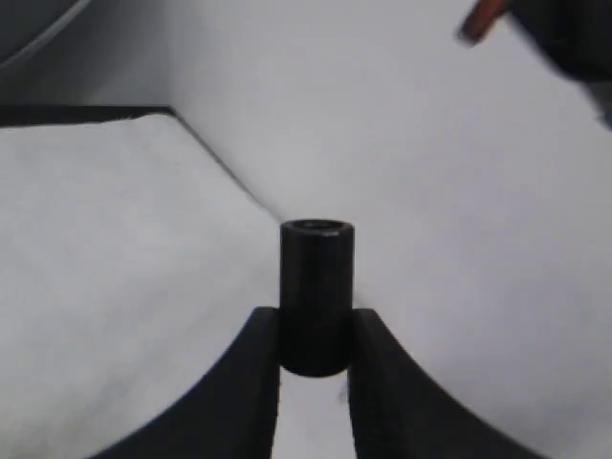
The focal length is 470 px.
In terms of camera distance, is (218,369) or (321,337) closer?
(218,369)

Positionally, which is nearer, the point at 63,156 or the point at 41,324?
the point at 41,324

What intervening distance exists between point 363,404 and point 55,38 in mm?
934

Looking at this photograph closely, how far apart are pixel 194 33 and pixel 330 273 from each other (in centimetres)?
70.3

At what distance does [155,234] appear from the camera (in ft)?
1.791

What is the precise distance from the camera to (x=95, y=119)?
0.628 m

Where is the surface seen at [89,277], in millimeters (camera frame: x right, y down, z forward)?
(-203, 64, 444)

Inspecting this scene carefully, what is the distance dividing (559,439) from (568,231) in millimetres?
291

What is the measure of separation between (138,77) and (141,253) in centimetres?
40.3

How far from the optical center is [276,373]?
4.31 inches

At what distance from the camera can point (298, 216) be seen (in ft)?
2.414

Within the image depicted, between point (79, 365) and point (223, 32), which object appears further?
point (223, 32)

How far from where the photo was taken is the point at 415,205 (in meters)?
0.645

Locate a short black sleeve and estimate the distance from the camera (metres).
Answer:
[316, 276], 0.106 metres

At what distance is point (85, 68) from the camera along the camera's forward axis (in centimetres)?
82.6

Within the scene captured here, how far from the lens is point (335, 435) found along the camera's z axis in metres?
0.508

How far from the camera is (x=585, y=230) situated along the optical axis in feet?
1.840

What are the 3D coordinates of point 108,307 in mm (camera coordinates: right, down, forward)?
(-182, 90, 436)
